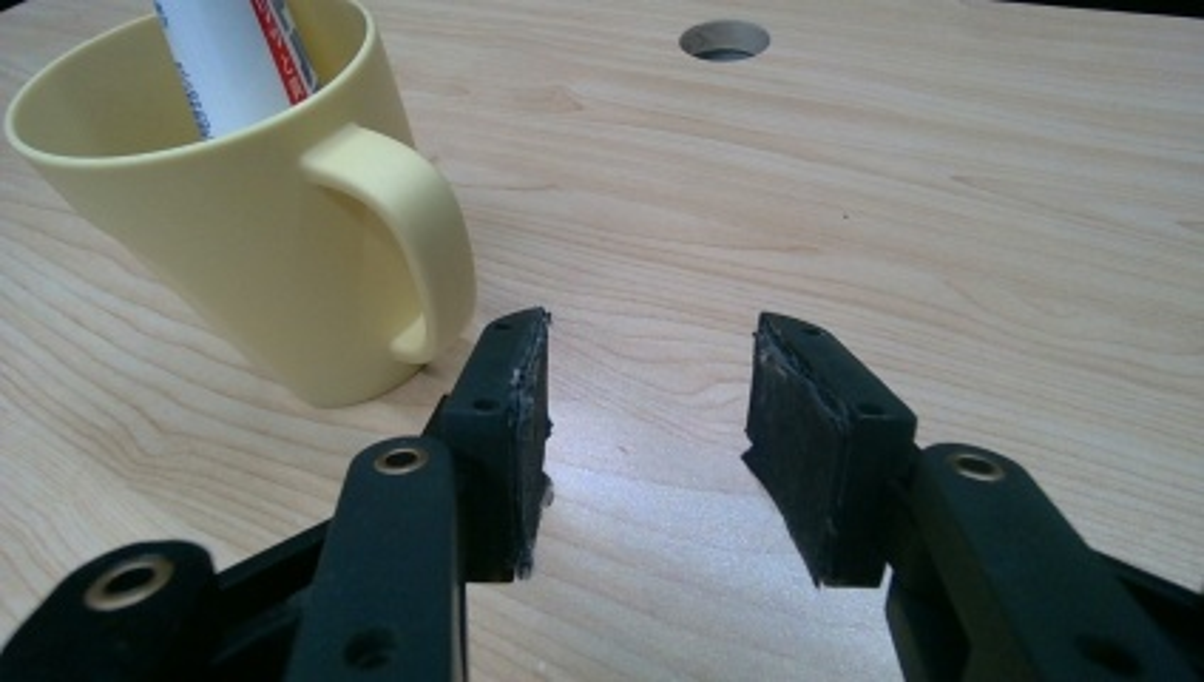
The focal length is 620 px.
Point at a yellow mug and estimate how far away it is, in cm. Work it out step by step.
Location: (291, 220)
Edge pixels: (169, 282), (387, 63)
Size in the image = √((387 - 169)² + (282 - 63)²) = 309 px
Physical size ≈ 7.7 cm
Depth = focal length × physical size / size in the image = 620 × 7.7 / 309 = 15.4 cm
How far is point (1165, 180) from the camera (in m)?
0.236
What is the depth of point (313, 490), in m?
0.186
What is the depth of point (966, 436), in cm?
17.8
